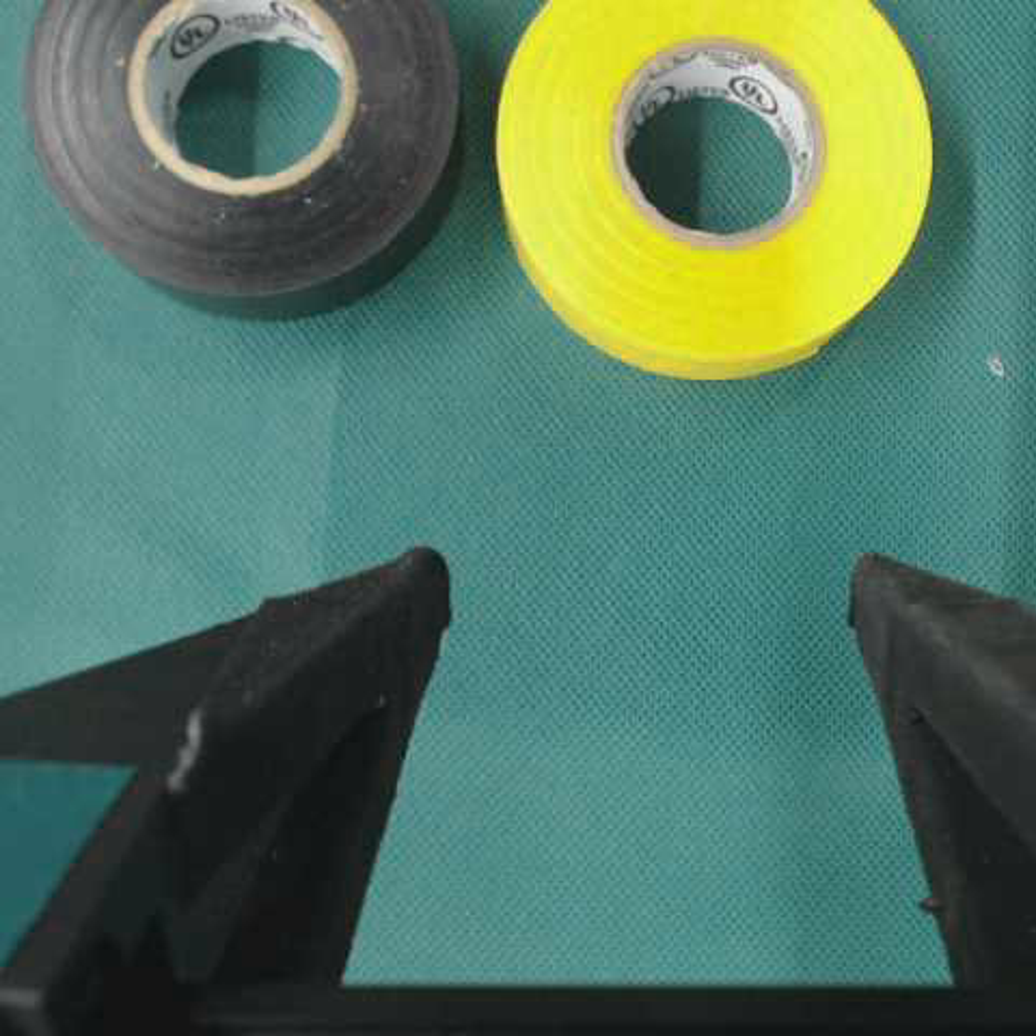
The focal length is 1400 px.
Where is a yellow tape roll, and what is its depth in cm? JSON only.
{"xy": [683, 303], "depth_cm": 23.2}
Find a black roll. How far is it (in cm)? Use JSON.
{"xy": [294, 242], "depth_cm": 22.8}
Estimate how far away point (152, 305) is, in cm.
24.3
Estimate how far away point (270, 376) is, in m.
0.24
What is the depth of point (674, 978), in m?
0.24
